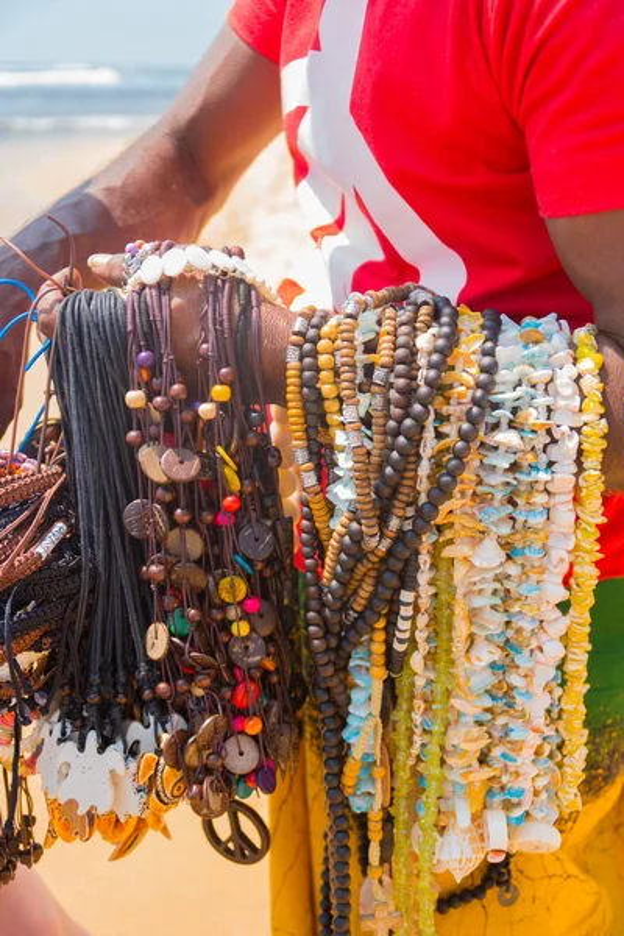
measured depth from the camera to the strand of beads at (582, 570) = 94.7 centimetres
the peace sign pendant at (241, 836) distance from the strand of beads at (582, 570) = 33.2 centimetres
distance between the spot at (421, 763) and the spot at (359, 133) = 42.8 centimetres
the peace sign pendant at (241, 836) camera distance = 108.7 centimetres
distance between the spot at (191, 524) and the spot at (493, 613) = 20.4 centimetres
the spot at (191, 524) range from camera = 97.8 centimetres
